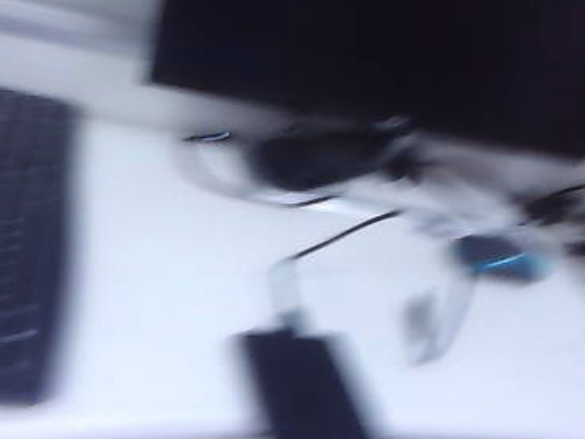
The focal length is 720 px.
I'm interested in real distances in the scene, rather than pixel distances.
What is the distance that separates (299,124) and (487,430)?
0.469 m

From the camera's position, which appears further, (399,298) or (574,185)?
(574,185)

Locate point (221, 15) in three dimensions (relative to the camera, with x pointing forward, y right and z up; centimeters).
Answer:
(72.8, -7.2, 20.8)

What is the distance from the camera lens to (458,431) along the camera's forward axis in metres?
0.552

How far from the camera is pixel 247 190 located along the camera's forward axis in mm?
782

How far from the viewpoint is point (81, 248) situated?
58.9 cm

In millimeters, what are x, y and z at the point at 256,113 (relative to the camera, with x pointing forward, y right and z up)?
(889, -44, 131)

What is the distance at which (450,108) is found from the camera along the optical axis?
0.823 meters

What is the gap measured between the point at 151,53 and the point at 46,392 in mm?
406

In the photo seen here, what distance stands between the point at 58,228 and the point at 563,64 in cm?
57.8

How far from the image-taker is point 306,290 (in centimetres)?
64.2

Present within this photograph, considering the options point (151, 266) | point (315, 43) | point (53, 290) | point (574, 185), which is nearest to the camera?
point (53, 290)

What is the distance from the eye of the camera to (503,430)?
1.846ft

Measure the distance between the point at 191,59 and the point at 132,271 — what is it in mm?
265

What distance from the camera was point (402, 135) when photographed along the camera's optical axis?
838mm

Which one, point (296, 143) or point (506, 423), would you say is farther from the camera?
point (296, 143)

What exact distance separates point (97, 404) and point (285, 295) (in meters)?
0.214

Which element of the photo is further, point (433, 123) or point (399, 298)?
point (433, 123)

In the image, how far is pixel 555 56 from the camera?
0.810m

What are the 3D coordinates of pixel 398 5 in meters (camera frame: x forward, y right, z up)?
(0.752, 0.110, 0.224)

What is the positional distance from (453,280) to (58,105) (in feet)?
1.515

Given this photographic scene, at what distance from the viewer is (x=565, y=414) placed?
60.2 cm

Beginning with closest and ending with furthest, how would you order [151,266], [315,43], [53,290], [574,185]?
[53,290]
[151,266]
[315,43]
[574,185]
